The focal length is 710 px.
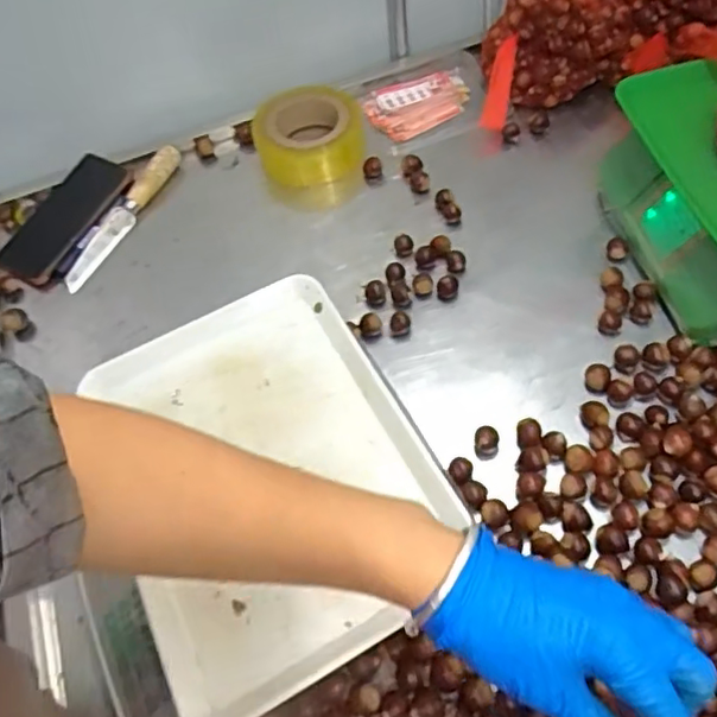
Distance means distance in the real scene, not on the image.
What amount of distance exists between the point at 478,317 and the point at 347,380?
19.0 cm

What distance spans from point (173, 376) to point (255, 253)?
8.55 inches

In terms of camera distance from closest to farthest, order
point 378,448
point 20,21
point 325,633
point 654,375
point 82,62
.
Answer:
point 325,633
point 378,448
point 654,375
point 20,21
point 82,62

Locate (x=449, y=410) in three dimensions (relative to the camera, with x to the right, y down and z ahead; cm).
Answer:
(8.1, 4.3, 64.0)

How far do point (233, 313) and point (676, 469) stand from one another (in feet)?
1.25

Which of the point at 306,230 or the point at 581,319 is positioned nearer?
the point at 581,319

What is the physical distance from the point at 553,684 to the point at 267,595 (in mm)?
206

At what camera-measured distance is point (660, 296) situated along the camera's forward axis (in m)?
0.66

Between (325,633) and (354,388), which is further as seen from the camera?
(354,388)

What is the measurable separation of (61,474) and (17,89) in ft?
2.09

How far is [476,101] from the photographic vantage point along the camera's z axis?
2.705 ft

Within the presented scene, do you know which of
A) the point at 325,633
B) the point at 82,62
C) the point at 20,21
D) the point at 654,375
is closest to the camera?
the point at 325,633

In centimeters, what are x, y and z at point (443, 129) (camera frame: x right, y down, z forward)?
(9.9, -26.7, 80.4)

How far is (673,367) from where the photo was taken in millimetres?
624

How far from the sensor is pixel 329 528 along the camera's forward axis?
358mm

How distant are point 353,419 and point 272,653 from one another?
16.4 cm

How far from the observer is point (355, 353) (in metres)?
0.57

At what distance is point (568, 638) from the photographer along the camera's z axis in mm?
342

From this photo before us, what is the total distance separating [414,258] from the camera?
0.72 metres

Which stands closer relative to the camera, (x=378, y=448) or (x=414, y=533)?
(x=414, y=533)

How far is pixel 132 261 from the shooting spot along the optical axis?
0.76 metres

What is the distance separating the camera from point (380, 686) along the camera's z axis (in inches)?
20.67

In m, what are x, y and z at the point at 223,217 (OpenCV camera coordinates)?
(-0.149, -0.158, 0.780)
